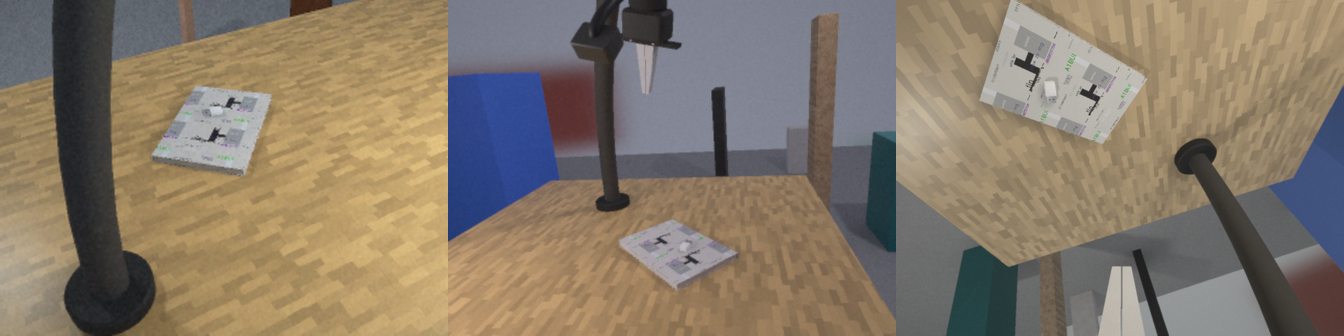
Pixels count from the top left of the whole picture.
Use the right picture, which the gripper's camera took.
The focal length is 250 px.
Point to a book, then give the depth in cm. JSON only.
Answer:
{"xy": [1064, 62], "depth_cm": 33.1}

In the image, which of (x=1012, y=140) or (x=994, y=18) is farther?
(x=1012, y=140)

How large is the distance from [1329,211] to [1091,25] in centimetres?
134.2

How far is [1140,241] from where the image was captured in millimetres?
2677

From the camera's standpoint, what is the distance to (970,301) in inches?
68.76

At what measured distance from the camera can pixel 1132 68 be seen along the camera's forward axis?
37.2cm

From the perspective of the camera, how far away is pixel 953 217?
498 mm

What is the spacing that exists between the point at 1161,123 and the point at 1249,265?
0.876 ft

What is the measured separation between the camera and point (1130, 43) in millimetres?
347

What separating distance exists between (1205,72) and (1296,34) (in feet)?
0.51

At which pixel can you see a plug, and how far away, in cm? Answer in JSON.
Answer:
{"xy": [1050, 91], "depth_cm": 34.5}

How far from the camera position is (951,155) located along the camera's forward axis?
0.40 m

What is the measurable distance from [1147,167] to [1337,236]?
1.15 m

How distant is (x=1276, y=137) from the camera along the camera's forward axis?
57.0 centimetres

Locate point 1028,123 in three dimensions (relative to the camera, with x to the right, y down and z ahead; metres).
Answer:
(-0.145, -0.071, 0.394)

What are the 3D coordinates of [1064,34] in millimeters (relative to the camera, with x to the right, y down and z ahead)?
(-69, -166, 308)

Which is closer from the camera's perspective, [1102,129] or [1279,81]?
[1102,129]

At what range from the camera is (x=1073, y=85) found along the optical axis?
35.7 centimetres

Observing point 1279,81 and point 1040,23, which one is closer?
point 1040,23
